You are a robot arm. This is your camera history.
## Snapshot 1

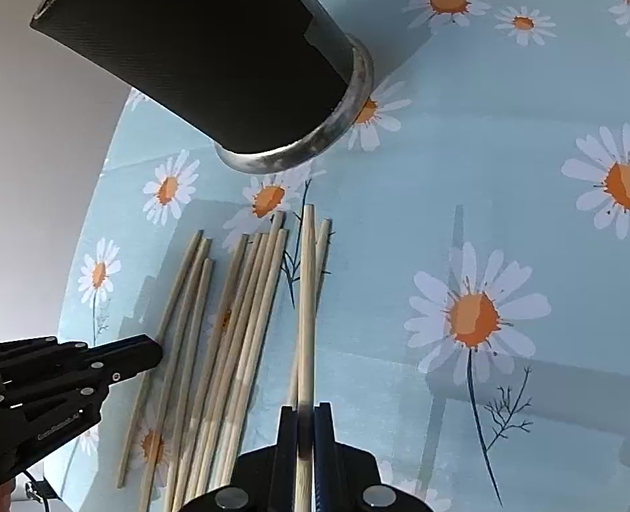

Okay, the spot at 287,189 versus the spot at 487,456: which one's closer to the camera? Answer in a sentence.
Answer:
Of the spot at 487,456 and the spot at 287,189, the one nearer the lens is the spot at 487,456.
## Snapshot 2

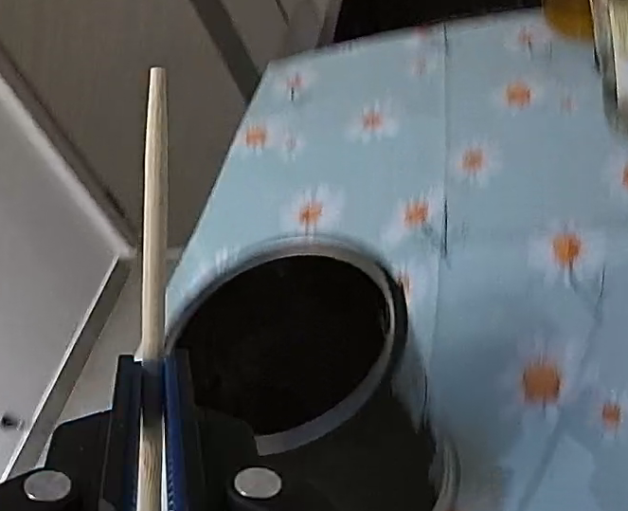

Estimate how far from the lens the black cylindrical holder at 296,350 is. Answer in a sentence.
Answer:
The black cylindrical holder at 296,350 appears at a camera distance of 28.6 cm.
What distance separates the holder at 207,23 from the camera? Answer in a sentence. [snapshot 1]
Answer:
Looking through the camera, the holder at 207,23 is about 14.9 cm away.
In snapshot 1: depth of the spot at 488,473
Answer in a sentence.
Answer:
The estimated depth of the spot at 488,473 from the camera is 14.0 cm.
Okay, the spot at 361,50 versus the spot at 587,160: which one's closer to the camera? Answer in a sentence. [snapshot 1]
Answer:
Of the spot at 361,50 and the spot at 587,160, the shallower in depth is the spot at 587,160.
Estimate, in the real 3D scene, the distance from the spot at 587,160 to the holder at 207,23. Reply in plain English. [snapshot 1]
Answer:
Straight-line distance, the spot at 587,160 to the holder at 207,23: 17.7 cm.
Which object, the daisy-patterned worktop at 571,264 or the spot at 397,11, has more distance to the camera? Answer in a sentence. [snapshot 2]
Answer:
Seen from the camera, of the daisy-patterned worktop at 571,264 and the spot at 397,11 the further one is the spot at 397,11.
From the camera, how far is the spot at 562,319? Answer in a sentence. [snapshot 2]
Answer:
The spot at 562,319 has a depth from the camera of 36.6 cm.
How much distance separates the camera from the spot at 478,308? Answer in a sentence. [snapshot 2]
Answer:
The spot at 478,308 has a depth from the camera of 39.7 cm.
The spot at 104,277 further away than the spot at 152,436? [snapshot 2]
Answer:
yep
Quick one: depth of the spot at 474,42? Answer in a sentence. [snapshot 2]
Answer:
From the lens, the spot at 474,42 is about 62.3 cm away.
